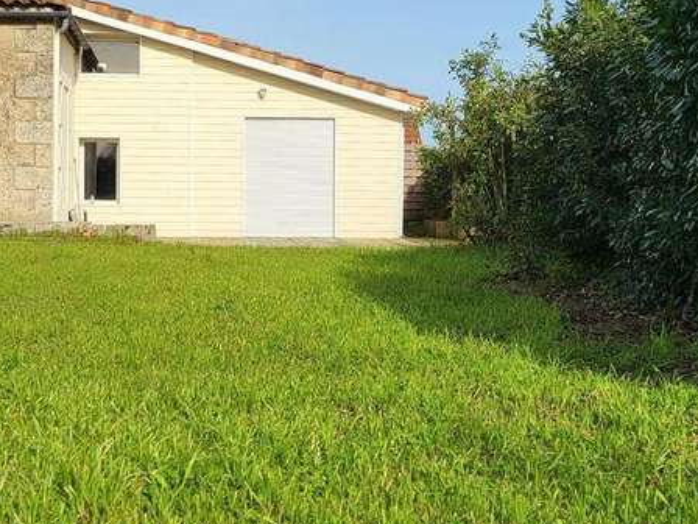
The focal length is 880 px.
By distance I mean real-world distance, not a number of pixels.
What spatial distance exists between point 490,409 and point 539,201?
20.2ft

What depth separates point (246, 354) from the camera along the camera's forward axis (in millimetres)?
5424

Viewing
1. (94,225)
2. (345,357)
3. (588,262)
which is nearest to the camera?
(345,357)

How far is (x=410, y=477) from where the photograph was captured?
3.48 meters

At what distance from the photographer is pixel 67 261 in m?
10.7

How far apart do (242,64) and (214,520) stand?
51.5ft

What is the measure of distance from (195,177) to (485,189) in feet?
24.9

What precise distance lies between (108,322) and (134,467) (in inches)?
125

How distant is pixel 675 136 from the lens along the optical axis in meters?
6.94

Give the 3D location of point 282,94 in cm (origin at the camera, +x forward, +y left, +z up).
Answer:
(1811, 140, 348)

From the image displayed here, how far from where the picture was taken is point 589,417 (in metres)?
4.48

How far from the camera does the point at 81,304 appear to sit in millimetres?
7135

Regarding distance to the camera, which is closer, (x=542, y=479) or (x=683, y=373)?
(x=542, y=479)

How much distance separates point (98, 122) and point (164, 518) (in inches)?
612

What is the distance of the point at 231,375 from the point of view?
191 inches

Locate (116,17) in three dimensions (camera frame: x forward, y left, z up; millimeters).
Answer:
(16935, 4672, 4908)

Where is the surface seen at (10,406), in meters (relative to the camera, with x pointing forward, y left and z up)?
(3.99, 1.59, -0.68)

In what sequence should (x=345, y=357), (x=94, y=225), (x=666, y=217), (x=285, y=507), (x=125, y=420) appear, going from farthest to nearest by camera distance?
(x=94, y=225), (x=666, y=217), (x=345, y=357), (x=125, y=420), (x=285, y=507)

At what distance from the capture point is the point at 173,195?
1787cm

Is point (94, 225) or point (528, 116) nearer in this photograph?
point (528, 116)

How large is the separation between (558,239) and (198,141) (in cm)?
966

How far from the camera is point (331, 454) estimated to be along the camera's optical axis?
11.9 ft

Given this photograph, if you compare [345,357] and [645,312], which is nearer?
[345,357]
